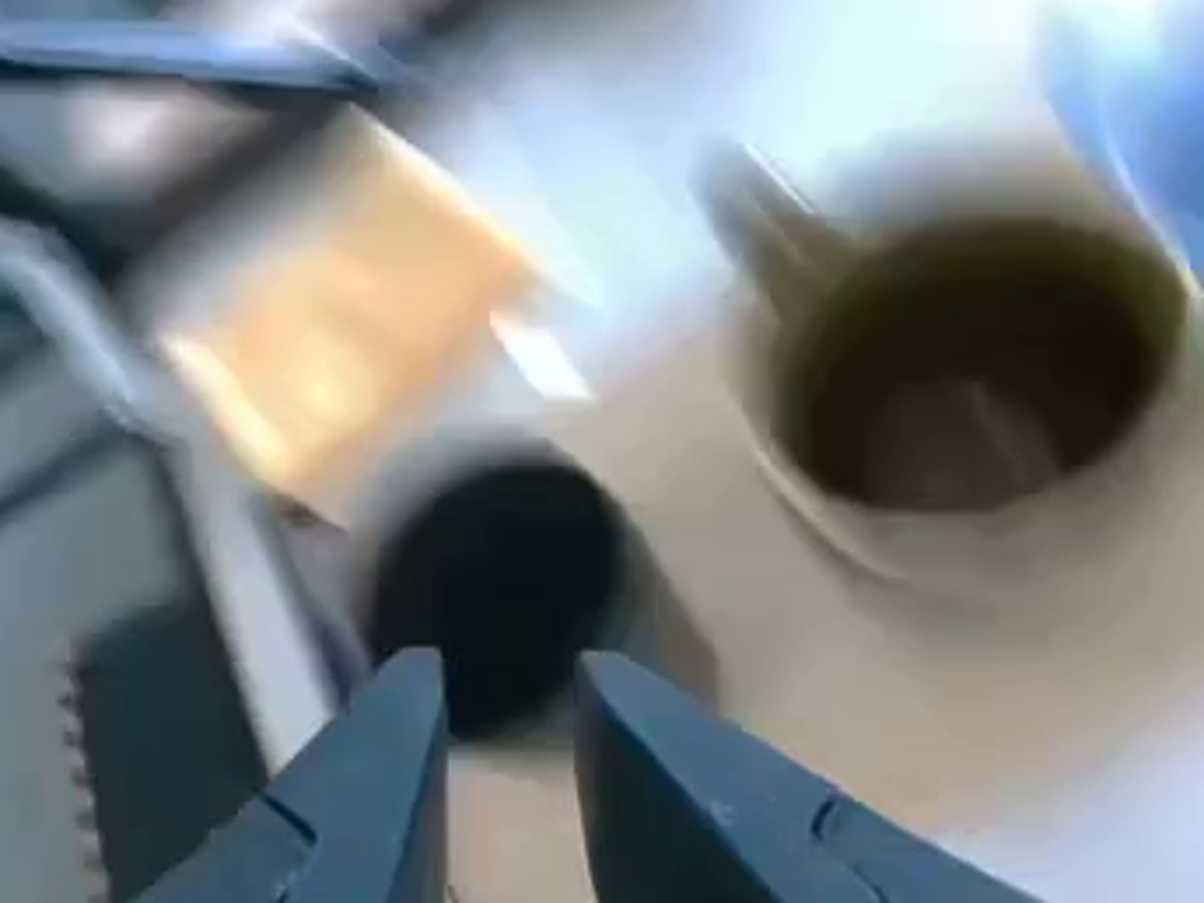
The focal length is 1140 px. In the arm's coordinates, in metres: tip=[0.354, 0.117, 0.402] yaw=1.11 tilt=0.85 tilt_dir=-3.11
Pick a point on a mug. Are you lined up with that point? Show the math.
Mug: pixel (981, 362)
Spot straight below the gripper: (904, 866)
Error right in the picture ≈ 0.044 m
Error up in the picture ≈ 0.148 m
Picture right, in the arm's axes = (cos(yaw), sin(yaw)) = (cos(1.11), sin(1.11)) = (0.445, 0.896)
Picture up, in the arm's axes = (-sin(yaw), cos(yaw)) = (-0.896, 0.445)
Move = error right × picture right + error up × picture up = 0.044 × (0.445, 0.896) + 0.148 × (-0.896, 0.445) = (-0.113, 0.105) m
Target = tip + move = (0.354, 0.117) + (-0.113, 0.105) = (0.241, 0.222) m
Distance to move = √((-0.113)² + 0.105²) = 0.154 m
Lined up (within 0.02 m)? 0.154 ≥ 0.02, so no
